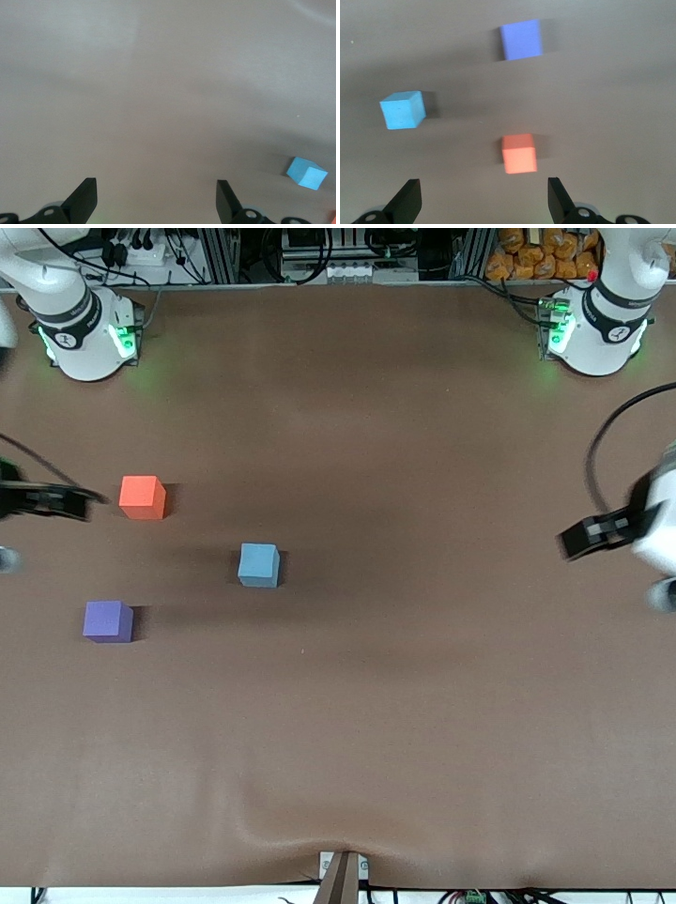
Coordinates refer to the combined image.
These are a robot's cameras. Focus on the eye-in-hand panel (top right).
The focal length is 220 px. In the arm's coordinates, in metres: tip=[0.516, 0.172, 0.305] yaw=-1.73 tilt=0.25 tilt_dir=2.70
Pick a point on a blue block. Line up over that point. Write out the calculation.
Blue block: pixel (402, 109)
Spot straight below the gripper: (502, 81)
Gap right in the image ≈ -0.190 m
Gap up in the image ≈ -0.042 m
Image right, in the arm's axes = (cos(yaw), sin(yaw)) = (cos(-1.73), sin(-1.73)) = (-0.159, -0.987)
Image up, in the arm's axes = (-sin(yaw), cos(yaw)) = (0.987, -0.159)
Move = gap right × image right + gap up × image up = -0.190 × (-0.159, -0.987) + (-0.042) × (0.987, -0.159) = (-0.011, 0.194) m
Target = tip + move = (0.516, 0.172) + (-0.011, 0.194) = (0.505, 0.366) m
Length of the move = √((-0.011)² + 0.194²) = 0.194 m
Lined up to begin with (within 0.02 m)? 0.194 ≥ 0.02, so no
